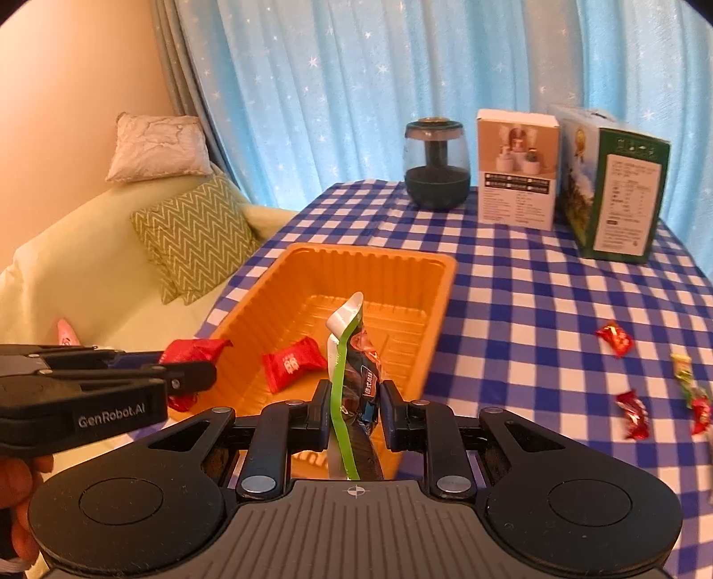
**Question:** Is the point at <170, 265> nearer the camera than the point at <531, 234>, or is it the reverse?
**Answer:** The point at <531, 234>.

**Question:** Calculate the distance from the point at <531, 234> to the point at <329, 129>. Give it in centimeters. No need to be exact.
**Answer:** 74 centimeters

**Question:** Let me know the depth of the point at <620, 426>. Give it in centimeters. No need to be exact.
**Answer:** I'd estimate 23 centimeters.

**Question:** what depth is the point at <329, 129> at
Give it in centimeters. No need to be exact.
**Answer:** That's 95 centimeters.

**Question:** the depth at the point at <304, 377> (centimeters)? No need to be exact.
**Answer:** 34 centimeters.

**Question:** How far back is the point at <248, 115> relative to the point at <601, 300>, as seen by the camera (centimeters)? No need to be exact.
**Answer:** By about 73 centimeters.

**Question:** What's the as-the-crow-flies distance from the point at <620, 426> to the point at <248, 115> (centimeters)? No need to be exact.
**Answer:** Approximately 138 centimeters.

